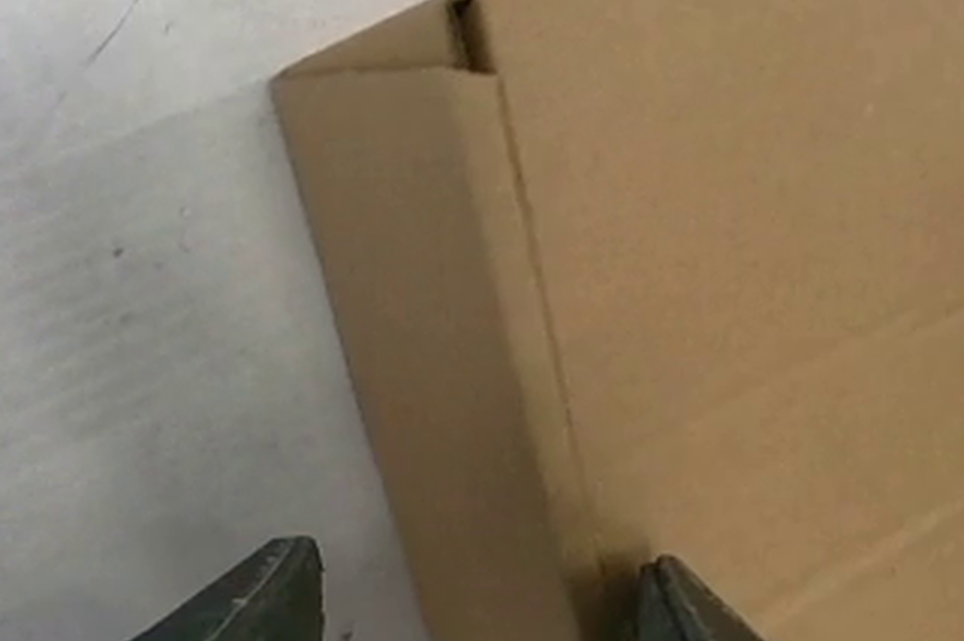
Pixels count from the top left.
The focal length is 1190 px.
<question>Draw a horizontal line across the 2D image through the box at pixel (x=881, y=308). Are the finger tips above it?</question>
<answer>no</answer>
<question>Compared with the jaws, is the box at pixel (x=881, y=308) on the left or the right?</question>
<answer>right</answer>
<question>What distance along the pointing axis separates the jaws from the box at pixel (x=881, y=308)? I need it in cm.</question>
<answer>3.7</answer>
